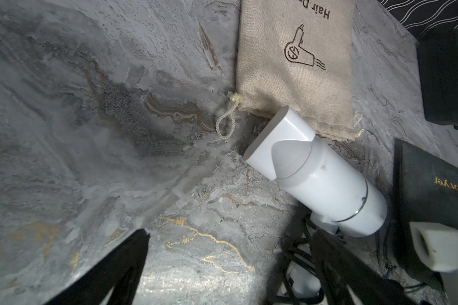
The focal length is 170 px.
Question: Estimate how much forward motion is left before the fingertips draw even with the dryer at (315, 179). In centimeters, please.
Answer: approx. 6.8 centimeters

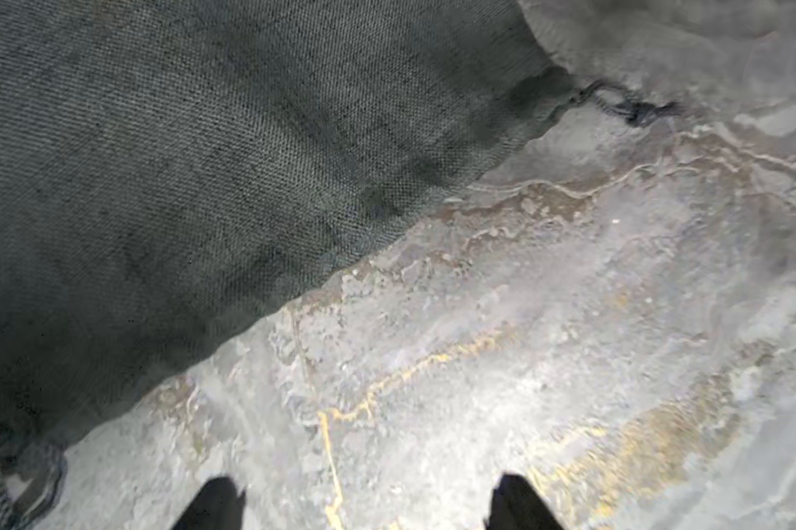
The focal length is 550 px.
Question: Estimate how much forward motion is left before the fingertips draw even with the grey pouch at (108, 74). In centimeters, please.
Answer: approx. 10.1 centimeters

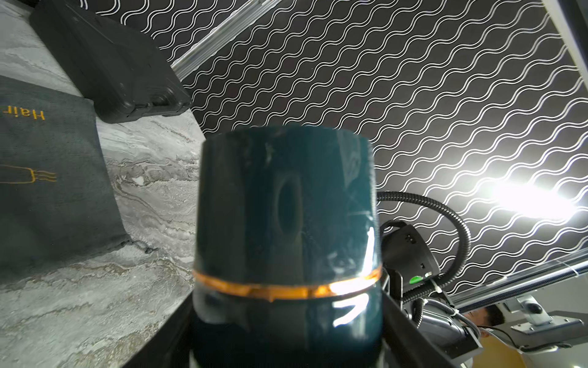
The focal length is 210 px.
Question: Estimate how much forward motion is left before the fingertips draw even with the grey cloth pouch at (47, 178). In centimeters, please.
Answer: approx. 17.1 centimeters

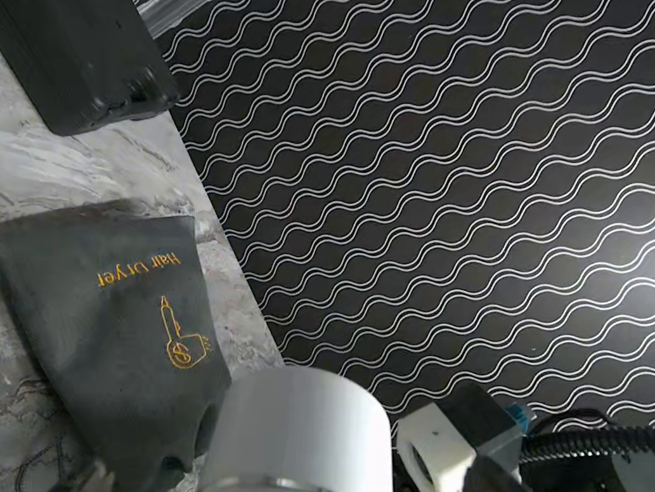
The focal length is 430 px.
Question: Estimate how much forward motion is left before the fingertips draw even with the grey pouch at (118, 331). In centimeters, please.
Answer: approx. 20.5 centimeters

